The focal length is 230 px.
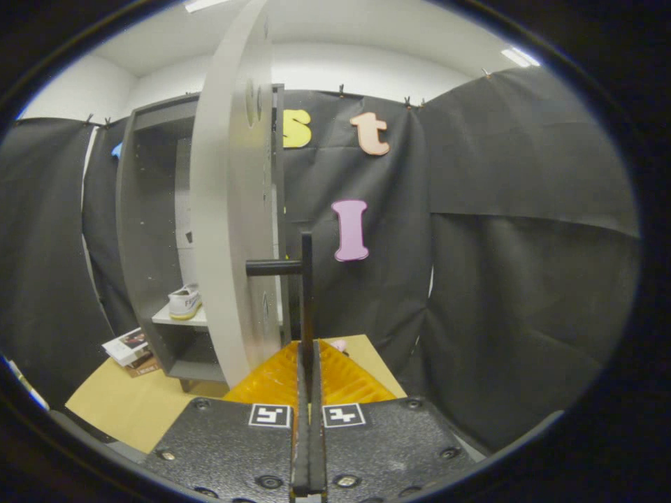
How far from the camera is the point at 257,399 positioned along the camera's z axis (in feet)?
0.21

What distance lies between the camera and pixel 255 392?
0.225 feet

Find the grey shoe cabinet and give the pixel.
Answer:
[149,230]

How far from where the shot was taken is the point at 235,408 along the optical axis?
0.05m

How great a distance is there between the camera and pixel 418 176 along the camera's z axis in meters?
0.74

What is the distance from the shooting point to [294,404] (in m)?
0.06

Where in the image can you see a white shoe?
(185,302)

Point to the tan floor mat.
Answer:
(129,405)

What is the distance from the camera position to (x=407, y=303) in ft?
2.51
